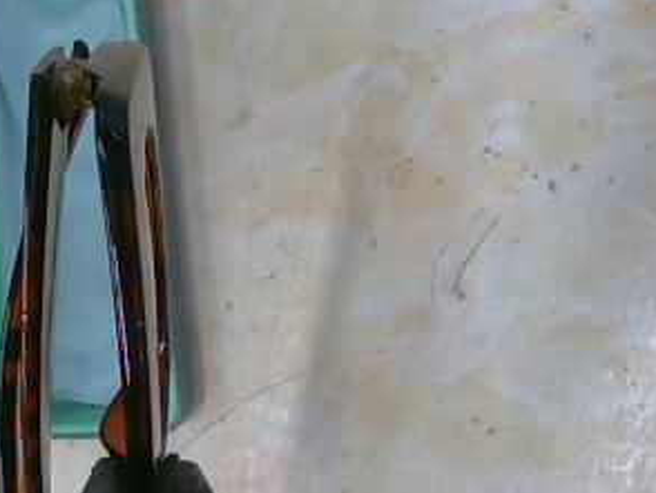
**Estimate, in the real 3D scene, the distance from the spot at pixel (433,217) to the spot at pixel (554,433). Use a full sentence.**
Taking depth into account, the spot at pixel (433,217) and the spot at pixel (554,433) are 7.6 cm apart.

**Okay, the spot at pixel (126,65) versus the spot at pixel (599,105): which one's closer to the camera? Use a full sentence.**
Comparing how far the spot at pixel (126,65) and the spot at pixel (599,105) are from the camera, the nearer is the spot at pixel (126,65).

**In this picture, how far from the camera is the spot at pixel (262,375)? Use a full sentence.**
By my estimate, the spot at pixel (262,375) is 28.9 cm from the camera.

